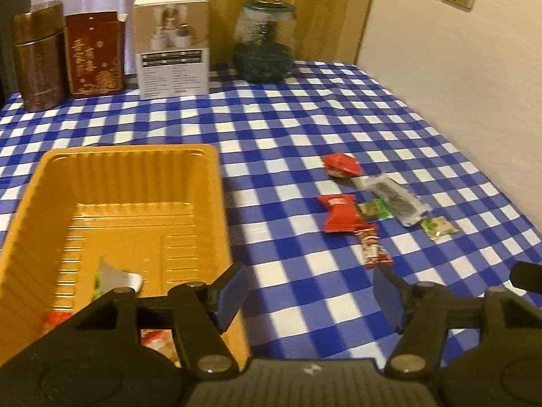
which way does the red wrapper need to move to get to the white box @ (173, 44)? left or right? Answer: left
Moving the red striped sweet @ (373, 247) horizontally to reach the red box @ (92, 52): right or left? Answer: left
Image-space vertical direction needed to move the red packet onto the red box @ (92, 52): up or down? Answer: up
